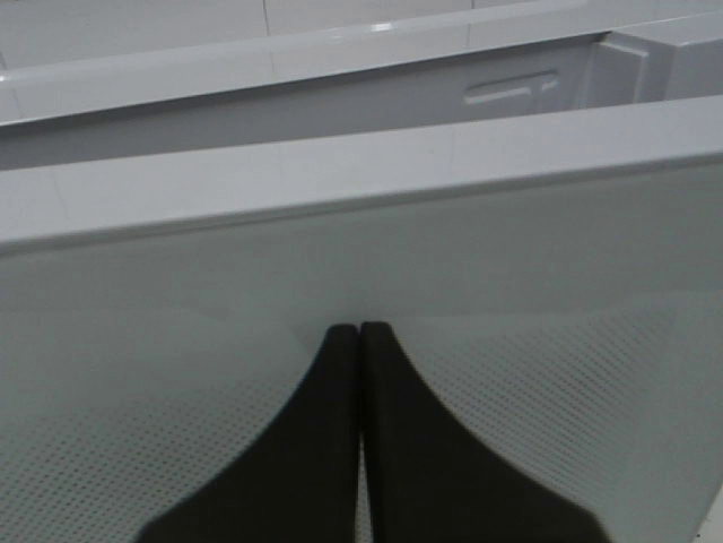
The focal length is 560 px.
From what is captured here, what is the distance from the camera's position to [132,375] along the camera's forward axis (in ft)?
0.380

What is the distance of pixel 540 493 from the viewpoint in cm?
6.2

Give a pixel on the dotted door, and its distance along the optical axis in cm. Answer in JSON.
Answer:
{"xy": [531, 375], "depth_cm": 14.1}

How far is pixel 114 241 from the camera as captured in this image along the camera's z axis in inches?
4.01

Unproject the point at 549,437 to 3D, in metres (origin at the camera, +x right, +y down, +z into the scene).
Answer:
(0.052, 0.052, 0.154)

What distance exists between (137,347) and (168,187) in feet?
0.109

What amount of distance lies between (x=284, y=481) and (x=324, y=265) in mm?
53

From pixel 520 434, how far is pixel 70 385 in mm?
110

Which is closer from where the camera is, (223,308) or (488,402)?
(223,308)

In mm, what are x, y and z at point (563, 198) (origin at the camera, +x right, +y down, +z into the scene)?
(43, -10, 118)

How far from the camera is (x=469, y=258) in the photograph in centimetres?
12.0

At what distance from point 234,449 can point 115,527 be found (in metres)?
0.034

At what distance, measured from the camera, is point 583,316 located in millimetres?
135

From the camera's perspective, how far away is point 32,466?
120 mm

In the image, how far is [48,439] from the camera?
11.8 cm

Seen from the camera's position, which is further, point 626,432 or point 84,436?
point 626,432

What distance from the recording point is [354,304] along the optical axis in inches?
4.71
